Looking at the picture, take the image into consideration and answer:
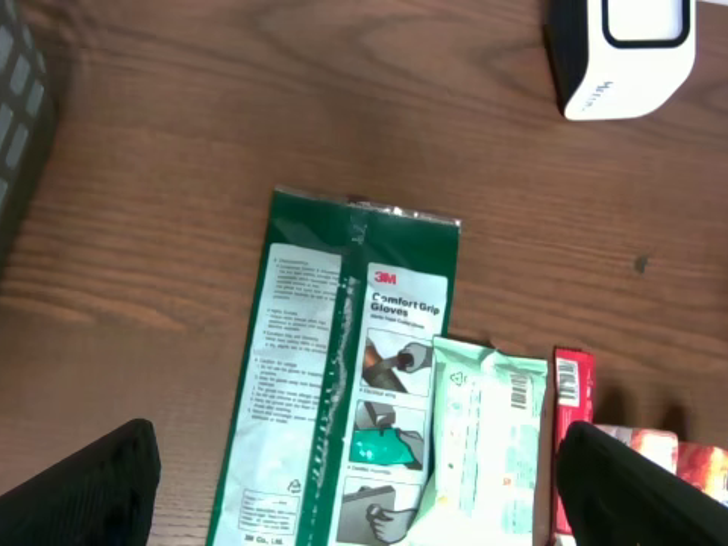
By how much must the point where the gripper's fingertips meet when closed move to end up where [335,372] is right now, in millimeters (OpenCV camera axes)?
(-16, 31, 227)

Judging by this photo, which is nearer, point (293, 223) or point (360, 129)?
point (293, 223)

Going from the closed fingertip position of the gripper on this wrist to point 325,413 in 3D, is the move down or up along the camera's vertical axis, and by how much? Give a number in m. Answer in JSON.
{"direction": "down", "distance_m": 0.056}

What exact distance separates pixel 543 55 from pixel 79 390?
0.444m

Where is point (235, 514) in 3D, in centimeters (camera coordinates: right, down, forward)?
(-7.7, 14.6, 29.3)

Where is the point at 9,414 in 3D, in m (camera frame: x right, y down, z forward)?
(-0.222, 0.089, 0.301)

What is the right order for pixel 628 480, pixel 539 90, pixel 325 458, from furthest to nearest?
pixel 539 90 → pixel 325 458 → pixel 628 480

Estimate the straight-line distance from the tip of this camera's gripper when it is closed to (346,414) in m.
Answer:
0.228

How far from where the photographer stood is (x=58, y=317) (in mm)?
318

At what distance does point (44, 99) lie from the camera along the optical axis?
1.018 ft

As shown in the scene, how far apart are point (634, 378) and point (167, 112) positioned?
0.401 m

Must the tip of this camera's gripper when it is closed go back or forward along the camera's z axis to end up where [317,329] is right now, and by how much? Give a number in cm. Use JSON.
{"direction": "forward", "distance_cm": 23.3}

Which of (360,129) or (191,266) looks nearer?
(191,266)

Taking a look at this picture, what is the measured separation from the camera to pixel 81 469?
72 millimetres

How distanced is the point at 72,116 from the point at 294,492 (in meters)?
0.306

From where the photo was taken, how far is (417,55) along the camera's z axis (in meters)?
0.408

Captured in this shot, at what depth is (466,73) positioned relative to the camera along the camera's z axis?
1.346 ft

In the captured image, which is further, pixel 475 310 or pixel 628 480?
pixel 475 310

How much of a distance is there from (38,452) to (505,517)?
0.962 feet

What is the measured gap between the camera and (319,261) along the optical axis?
0.344m

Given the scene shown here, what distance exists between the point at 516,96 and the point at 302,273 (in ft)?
0.774

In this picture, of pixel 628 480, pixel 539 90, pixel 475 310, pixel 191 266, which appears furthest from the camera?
pixel 539 90

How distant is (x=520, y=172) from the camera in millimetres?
396

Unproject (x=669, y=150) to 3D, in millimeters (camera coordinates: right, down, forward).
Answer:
(260, -104, 421)

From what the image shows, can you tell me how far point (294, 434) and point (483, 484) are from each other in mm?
121

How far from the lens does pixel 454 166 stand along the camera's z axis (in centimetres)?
38.8

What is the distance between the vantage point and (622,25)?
359 mm
